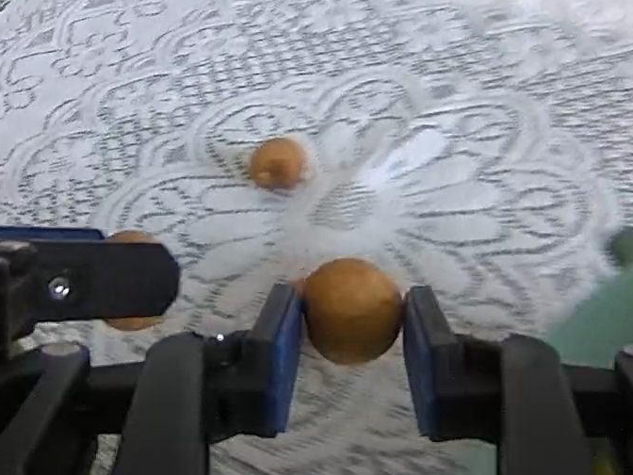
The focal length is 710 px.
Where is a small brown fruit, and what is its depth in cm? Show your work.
Pixel: (351, 302)
Edge pixels: (352, 258), (352, 364)
Apparent size = 364 - 258 = 106 px
True size ~ 2.2 cm
Distance = focal length * true size / apparent size = 710 * 2.2 / 106 = 14.7 cm
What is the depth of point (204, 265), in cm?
32.2
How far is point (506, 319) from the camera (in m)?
0.278
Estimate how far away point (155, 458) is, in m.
0.064
